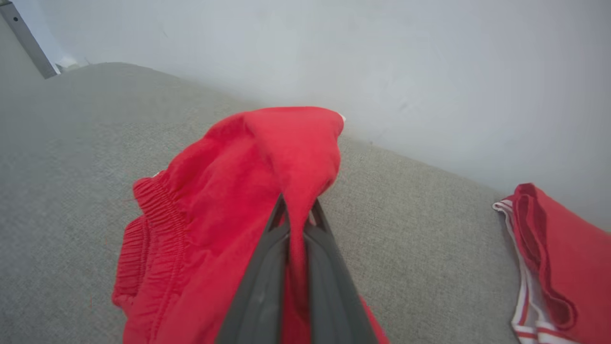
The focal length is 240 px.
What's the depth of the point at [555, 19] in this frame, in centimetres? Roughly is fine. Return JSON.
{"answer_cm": 24}
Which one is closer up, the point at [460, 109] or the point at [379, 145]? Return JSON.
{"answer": "point at [460, 109]"}
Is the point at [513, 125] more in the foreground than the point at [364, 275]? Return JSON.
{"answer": false}
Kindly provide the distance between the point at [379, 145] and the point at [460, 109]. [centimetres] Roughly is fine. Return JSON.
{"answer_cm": 13}
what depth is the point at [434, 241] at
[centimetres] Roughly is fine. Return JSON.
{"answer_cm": 20}
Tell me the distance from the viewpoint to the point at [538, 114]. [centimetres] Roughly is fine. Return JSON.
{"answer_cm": 30}
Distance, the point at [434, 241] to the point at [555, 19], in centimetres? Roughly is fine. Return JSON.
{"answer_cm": 29}
